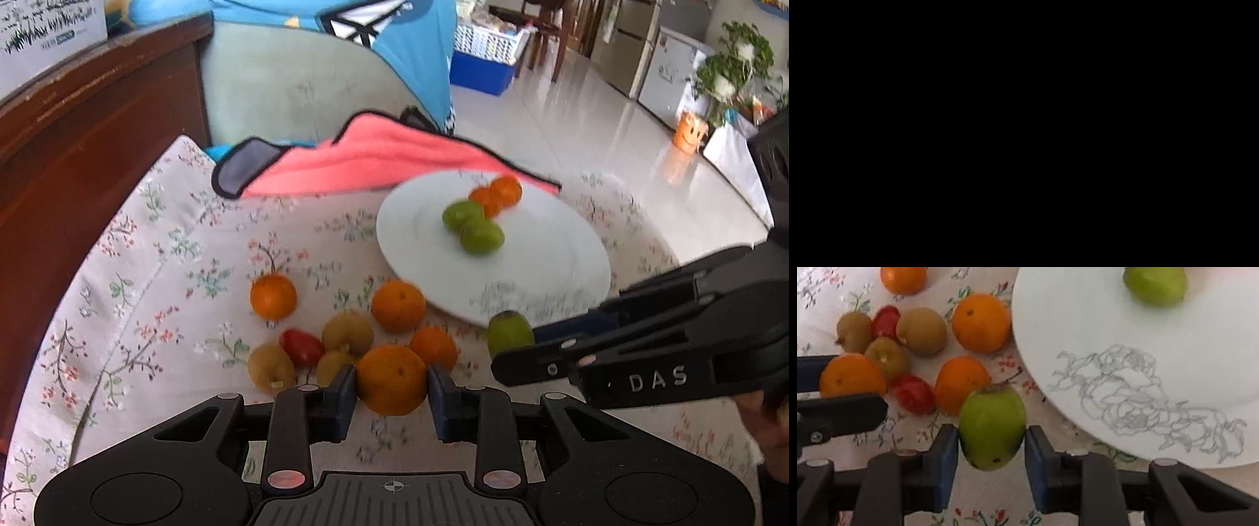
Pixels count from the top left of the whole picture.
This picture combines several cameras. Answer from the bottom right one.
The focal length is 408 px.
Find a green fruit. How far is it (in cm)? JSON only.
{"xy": [993, 428], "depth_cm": 13.5}
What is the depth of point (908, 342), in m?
0.235
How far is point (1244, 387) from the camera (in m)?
0.168
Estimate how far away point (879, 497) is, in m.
0.074
